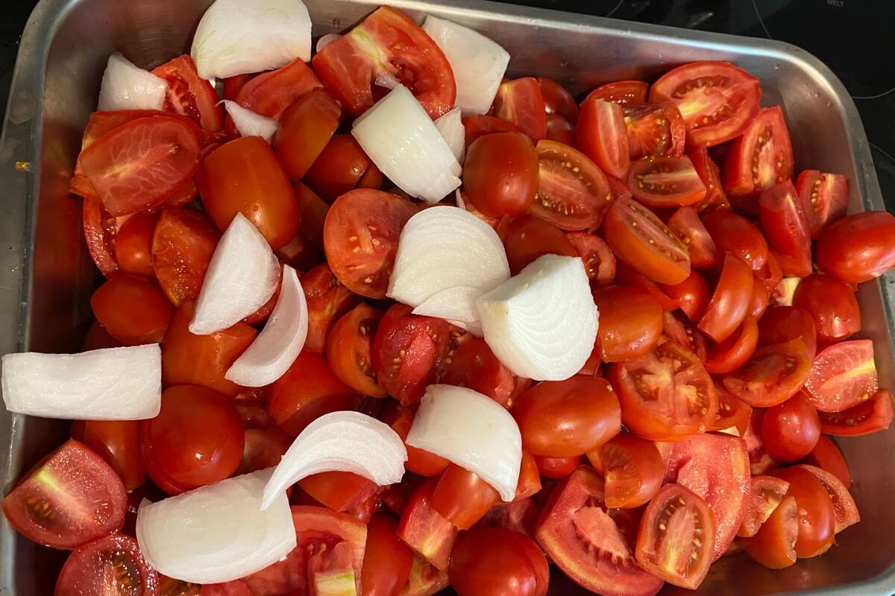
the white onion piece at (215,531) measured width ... 3.6 cm
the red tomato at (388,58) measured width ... 4.8 cm
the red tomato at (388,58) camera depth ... 40.4 cm
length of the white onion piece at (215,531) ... 5.7 cm
